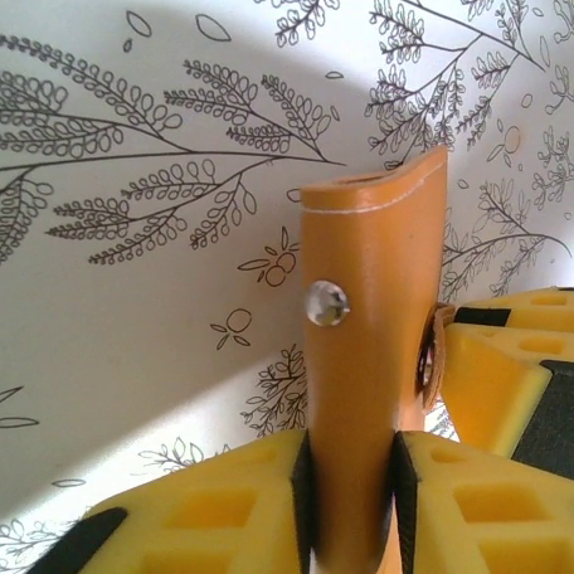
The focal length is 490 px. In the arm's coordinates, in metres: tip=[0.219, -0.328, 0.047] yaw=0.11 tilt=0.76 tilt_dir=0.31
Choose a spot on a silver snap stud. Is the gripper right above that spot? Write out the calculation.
Silver snap stud: at (325, 303)
Going straight down, the gripper lands at: (356, 452)
Error right in the picture ≈ -0.009 m
Error up in the picture ≈ 0.034 m
Picture right, in the arm's axes = (cos(yaw), sin(yaw)) = (cos(0.11), sin(0.11)) = (0.994, 0.110)
Picture up, in the arm's axes = (-sin(yaw), cos(yaw)) = (-0.110, 0.994)
Move = error right · picture right + error up · picture up = -0.009 · (0.994, 0.110) + 0.034 · (-0.110, 0.994) = (-0.013, 0.033) m
Goal = tip + move = (0.219, -0.328) + (-0.013, 0.033) = (0.206, -0.295) m
Distance to move = √((-0.013)² + 0.033²) = 0.035 m
Lined up (within 0.02 m)? 0.035 ≥ 0.02, so no
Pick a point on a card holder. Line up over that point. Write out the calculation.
Card holder: at (374, 259)
Going straight down, the gripper lands at: (356, 452)
Error right in the picture ≈ -0.003 m
Error up in the picture ≈ 0.040 m
Picture right, in the arm's axes = (cos(yaw), sin(yaw)) = (cos(0.11), sin(0.11)) = (0.994, 0.110)
Picture up, in the arm's axes = (-sin(yaw), cos(yaw)) = (-0.110, 0.994)
Move = error right · picture right + error up · picture up = -0.003 · (0.994, 0.110) + 0.040 · (-0.110, 0.994) = (-0.007, 0.039) m
Goal = tip + move = (0.219, -0.328) + (-0.007, 0.039) = (0.212, -0.289) m
Distance to move = √((-0.007)² + 0.039²) = 0.040 m
Lined up already (within 0.02 m)? 0.040 ≥ 0.02, so no
